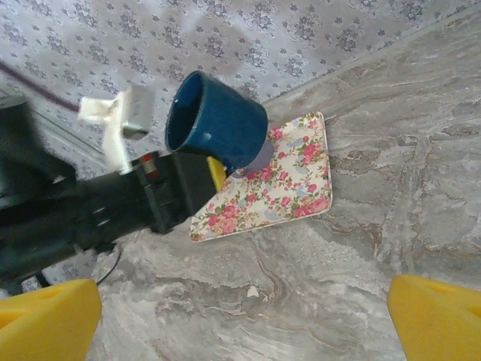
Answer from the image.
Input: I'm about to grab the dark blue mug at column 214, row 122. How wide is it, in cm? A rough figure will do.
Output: Roughly 7 cm.
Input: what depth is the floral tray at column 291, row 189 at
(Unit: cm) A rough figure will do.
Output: Roughly 50 cm.
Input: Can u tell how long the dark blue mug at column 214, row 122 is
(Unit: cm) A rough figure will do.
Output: Roughly 11 cm.
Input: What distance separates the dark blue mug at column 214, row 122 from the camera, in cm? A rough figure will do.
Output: Roughly 27 cm.
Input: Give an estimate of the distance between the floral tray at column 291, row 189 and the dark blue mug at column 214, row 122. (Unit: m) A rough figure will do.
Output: Roughly 0.27 m.
